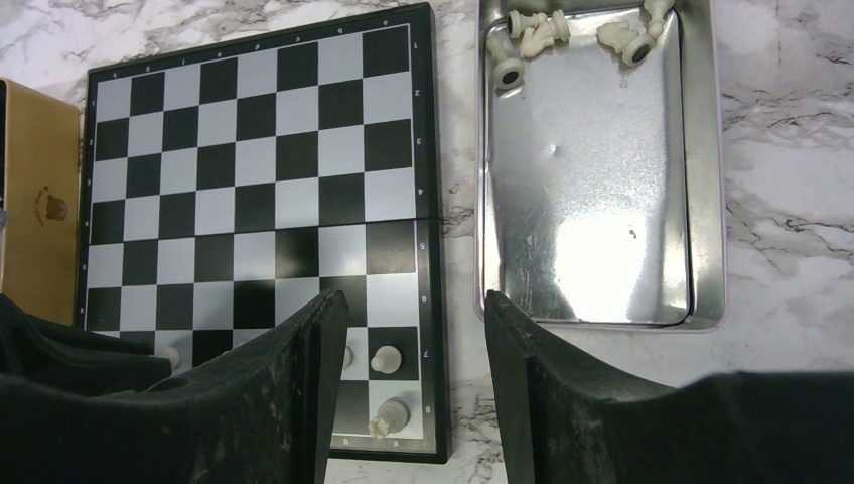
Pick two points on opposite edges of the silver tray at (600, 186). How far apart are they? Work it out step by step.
Real size ~ 13.2 cm
Opposite edges: (479, 164), (720, 164)
Size in the image = 720 - 479 = 241 px
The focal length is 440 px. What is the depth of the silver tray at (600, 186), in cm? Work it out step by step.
Distance from the camera = focal length * real size / size in the image = 440 * 13.2 / 241 = 24.1 cm
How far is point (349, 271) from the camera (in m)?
0.272
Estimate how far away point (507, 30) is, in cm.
27.7
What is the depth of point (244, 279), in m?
0.289
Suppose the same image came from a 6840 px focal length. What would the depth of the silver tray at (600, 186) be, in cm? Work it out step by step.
Distance from the camera = focal length * real size / size in the image = 6840 * 13.2 / 241 = 374.6 cm
